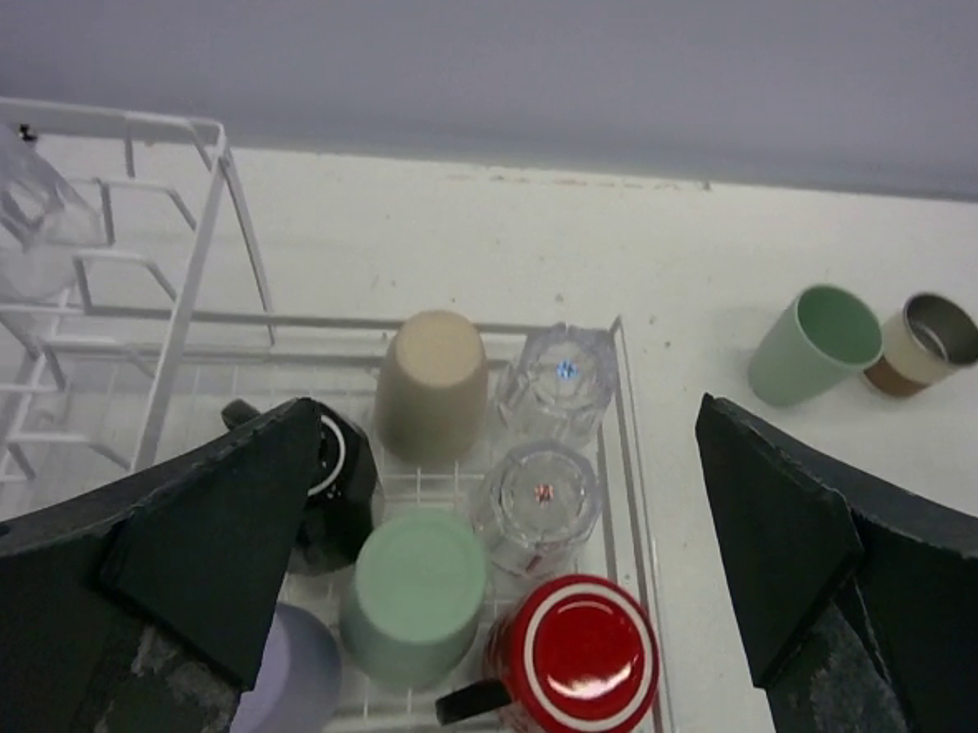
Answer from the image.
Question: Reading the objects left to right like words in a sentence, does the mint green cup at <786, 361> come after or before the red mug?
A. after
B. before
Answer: A. after

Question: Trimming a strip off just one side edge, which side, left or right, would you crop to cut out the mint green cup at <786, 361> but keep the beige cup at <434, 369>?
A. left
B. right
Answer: B. right

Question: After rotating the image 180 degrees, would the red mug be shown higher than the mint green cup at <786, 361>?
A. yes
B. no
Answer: A. yes

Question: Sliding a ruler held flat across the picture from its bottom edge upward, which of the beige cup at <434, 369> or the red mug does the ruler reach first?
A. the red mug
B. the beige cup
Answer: A. the red mug

